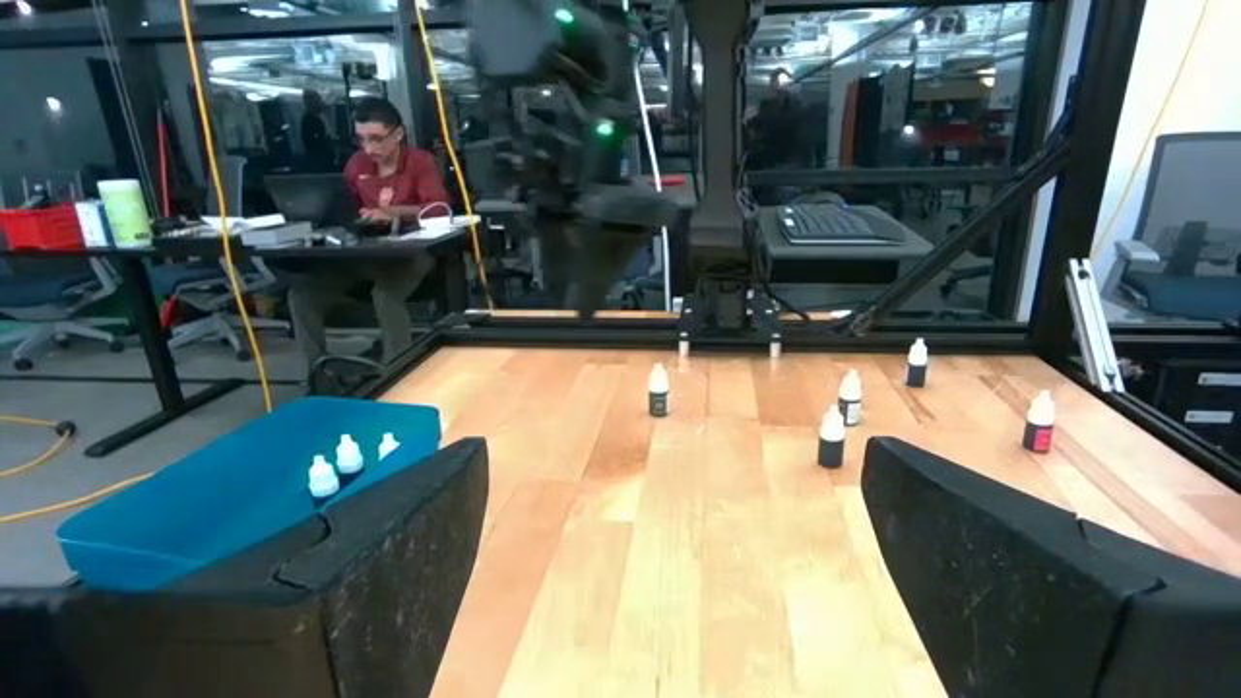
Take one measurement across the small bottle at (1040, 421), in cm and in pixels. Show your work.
True size ≈ 5.1 cm
Opposite edges: (1035, 452), (1045, 391)
Size in the image = √((1045 - 1035)² + (452 - 391)²) = 62 px
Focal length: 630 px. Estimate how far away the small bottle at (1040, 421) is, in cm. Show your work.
Depth = focal length × true size / size in the image = 630 × 5.1 / 62 = 51.8 cm
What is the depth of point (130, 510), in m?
0.360
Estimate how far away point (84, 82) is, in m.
3.278
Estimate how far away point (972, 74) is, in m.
2.710
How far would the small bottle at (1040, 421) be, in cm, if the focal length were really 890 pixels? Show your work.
Depth = focal length × true size / size in the image = 890 × 5.1 / 62 = 73.2 cm
